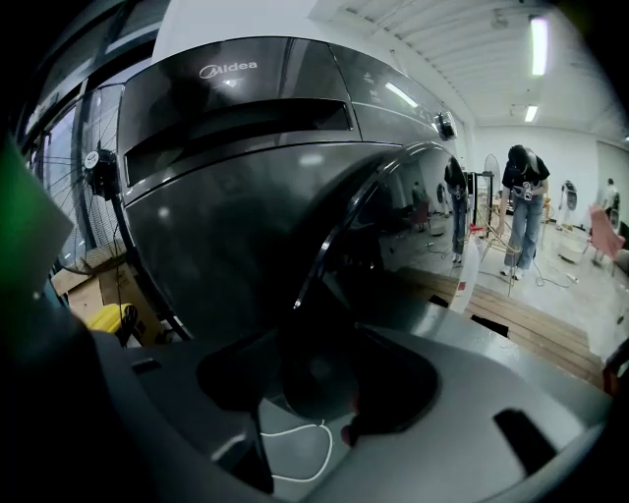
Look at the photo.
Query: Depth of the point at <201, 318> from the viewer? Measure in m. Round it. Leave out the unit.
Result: 0.10
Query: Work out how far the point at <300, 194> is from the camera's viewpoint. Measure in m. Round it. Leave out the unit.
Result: 0.11
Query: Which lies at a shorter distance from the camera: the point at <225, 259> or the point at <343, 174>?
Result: point at <225, 259>
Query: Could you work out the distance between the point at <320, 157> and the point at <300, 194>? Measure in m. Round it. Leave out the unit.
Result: 0.04
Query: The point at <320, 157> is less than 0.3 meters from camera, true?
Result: Yes
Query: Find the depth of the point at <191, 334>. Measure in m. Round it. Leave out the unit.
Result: 0.10
